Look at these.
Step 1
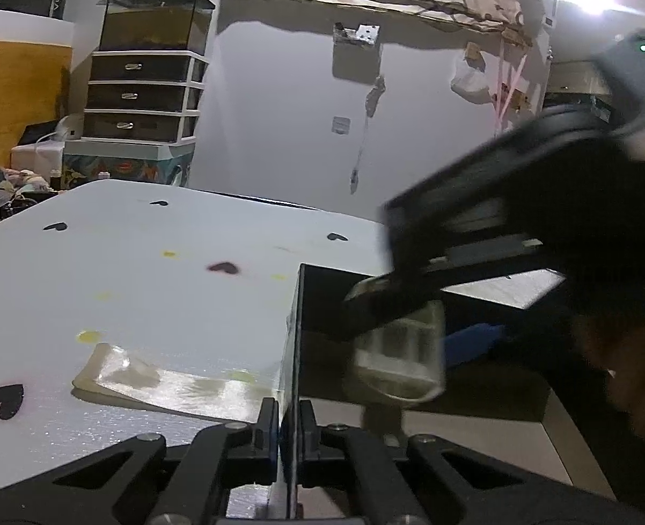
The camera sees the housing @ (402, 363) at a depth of 0.19m.
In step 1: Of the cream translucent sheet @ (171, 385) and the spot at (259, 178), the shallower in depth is the cream translucent sheet @ (171, 385).
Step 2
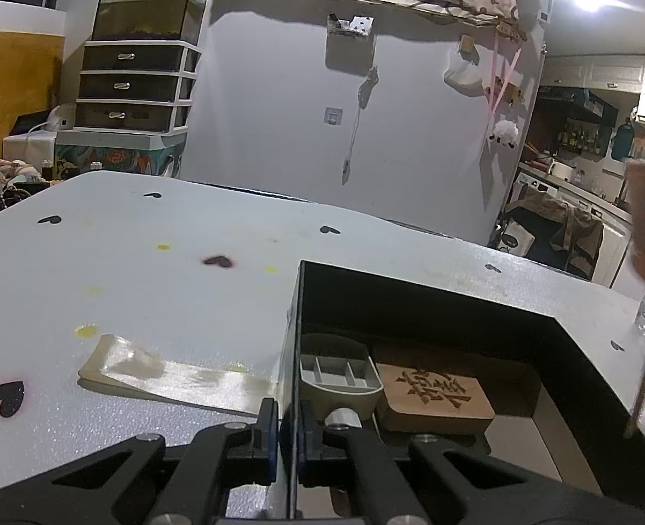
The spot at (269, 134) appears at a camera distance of 1.28m.
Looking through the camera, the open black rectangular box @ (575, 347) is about 0.23m away.
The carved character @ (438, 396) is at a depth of 0.23m.
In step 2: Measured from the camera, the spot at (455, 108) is 1.23m away.
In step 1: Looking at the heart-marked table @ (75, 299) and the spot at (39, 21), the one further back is the spot at (39, 21).
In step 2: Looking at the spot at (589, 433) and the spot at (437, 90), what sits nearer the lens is the spot at (589, 433).
